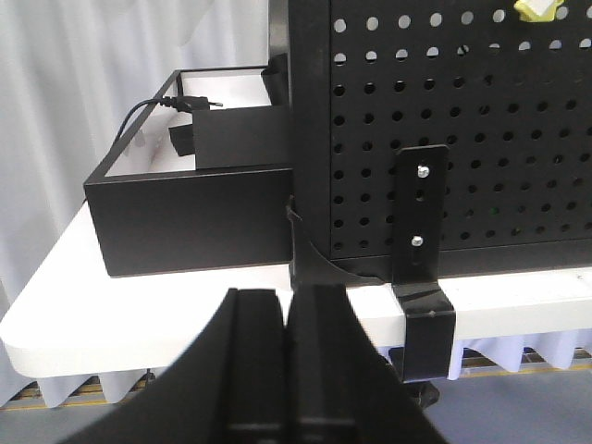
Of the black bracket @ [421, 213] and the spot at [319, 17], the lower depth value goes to the spot at [319, 17].
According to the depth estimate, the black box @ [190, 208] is 0.297 meters from the camera.
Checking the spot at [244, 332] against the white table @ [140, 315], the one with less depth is the spot at [244, 332].
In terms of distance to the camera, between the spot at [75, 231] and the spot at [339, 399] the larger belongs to the spot at [75, 231].
